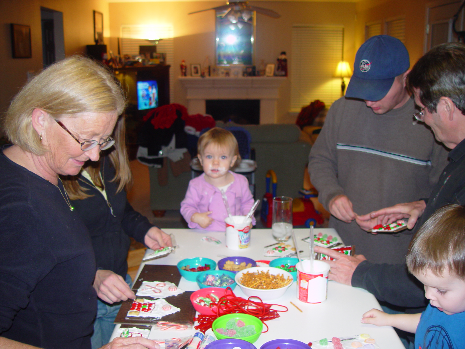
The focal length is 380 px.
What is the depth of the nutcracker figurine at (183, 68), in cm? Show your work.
Opposite edges: (183, 59), (183, 76)
Actual size ≈ 36.1 cm
Apparent size = 76 - 59 = 17 px
Depth = focal length * actual size / apparent size = 380 * 36.1 / 17 = 806.9 cm
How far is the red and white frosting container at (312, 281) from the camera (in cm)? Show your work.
Opposite edges: (314, 259), (314, 303)
Actual size ≈ 13.6 cm
Apparent size = 303 - 259 = 44 px
Depth = focal length * actual size / apparent size = 380 * 13.6 / 44 = 117.5 cm
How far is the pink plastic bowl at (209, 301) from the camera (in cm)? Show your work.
Opposite edges: (190, 295), (223, 295)
Actual size ≈ 10.2 cm
Apparent size = 223 - 190 = 33 px
Depth = focal length * actual size / apparent size = 380 * 10.2 / 33 = 117.5 cm
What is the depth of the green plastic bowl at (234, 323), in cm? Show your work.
Opposite edges: (212, 324), (262, 330)
Actual size ≈ 13.9 cm
Apparent size = sqrt((262 - 212)^2 + (330 - 324)^2) = 50 px
Depth = focal length * actual size / apparent size = 380 * 13.9 / 50 = 105.6 cm
